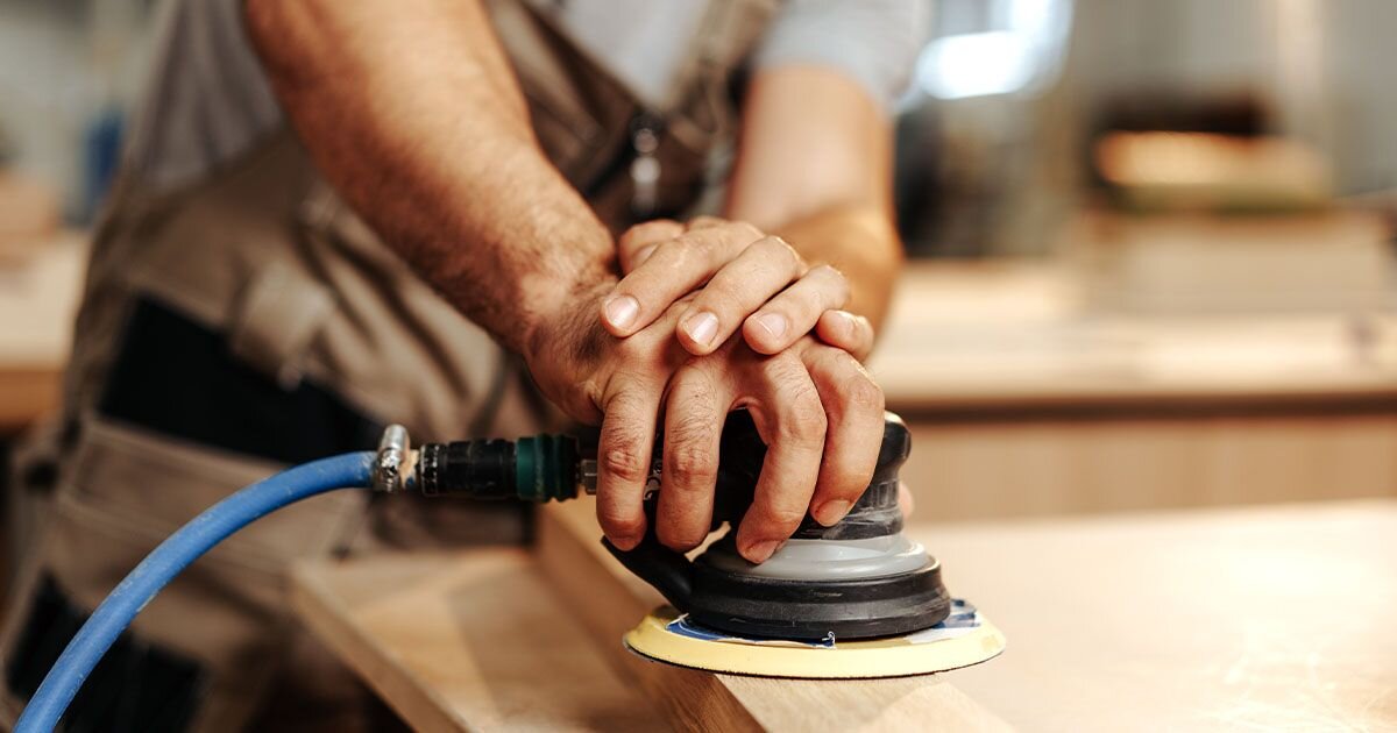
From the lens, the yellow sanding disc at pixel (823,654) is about eighty-two centimetres away.
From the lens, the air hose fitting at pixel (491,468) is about eighty-six centimetres away.
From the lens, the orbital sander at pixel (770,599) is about eighty-four centimetres away.
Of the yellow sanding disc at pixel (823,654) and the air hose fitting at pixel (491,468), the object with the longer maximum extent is the yellow sanding disc.
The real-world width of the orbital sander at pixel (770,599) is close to twelve centimetres.
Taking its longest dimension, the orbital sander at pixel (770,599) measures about twenty-five centimetres.
